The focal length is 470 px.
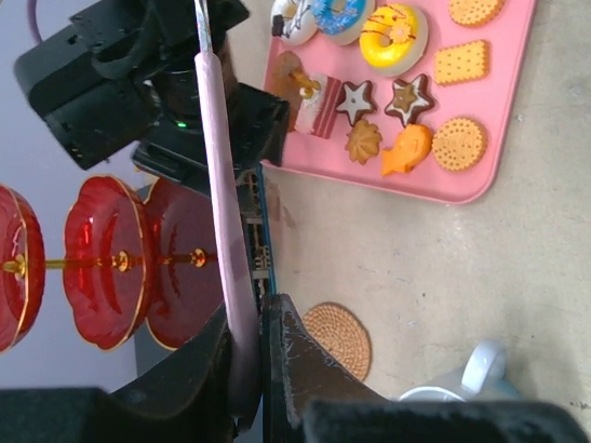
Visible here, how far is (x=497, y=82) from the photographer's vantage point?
0.406m

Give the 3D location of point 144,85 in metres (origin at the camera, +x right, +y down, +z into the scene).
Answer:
(-0.085, -0.076, 0.258)

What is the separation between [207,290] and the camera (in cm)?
59.6

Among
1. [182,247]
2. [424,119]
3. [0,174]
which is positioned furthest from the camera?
[0,174]

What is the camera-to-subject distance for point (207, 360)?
0.293ft

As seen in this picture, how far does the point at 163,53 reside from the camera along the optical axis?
9.78 inches

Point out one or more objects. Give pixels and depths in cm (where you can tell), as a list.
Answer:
- star biscuit [356, 101]: 49.5 cm
- pale mug [472, 378]: 33.5 cm
- handle [213, 178]

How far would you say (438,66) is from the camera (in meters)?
0.436

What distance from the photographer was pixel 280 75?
55.1 cm

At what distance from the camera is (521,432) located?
3.2cm

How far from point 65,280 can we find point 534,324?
500 millimetres

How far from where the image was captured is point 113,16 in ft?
0.815

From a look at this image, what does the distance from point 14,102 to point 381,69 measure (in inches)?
22.52

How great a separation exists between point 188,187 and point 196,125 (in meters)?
0.064

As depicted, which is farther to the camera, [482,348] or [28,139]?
[28,139]

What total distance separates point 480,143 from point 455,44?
9.8 centimetres

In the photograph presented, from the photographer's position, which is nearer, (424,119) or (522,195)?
(522,195)

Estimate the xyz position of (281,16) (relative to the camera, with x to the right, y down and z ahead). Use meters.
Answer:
(-0.017, -0.237, 0.539)
